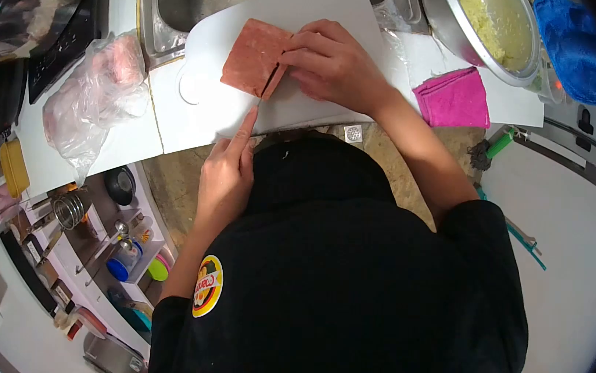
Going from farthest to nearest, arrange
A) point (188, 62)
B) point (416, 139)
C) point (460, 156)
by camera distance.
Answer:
point (460, 156) > point (188, 62) > point (416, 139)

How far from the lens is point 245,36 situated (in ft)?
0.71

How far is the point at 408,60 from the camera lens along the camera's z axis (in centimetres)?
27.5

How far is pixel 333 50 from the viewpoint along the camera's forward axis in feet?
0.62

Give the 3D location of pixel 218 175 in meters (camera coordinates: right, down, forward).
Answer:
(-0.092, -0.013, 0.252)

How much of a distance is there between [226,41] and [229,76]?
0.241 ft

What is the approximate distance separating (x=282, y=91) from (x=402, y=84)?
18.3 centimetres

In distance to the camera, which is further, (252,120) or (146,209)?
(146,209)

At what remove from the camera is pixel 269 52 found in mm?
230

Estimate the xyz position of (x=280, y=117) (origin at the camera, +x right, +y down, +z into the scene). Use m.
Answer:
(-0.025, -0.097, 0.309)

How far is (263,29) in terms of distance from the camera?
0.714ft

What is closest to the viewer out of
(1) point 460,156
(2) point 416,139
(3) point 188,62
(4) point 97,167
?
(2) point 416,139

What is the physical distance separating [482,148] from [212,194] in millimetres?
1693

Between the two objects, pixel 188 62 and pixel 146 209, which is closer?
pixel 188 62

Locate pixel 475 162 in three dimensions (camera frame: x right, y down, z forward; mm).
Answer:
(1266, -175, 1229)

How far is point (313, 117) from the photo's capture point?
0.32m

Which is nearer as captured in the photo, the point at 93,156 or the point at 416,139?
the point at 416,139

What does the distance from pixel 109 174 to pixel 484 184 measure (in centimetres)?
265.5

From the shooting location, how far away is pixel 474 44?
0.17m

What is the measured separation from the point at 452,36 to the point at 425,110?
5.27 inches

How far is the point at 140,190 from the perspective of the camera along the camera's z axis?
1.22m

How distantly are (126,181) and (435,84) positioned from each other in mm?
1569

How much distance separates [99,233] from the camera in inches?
34.34
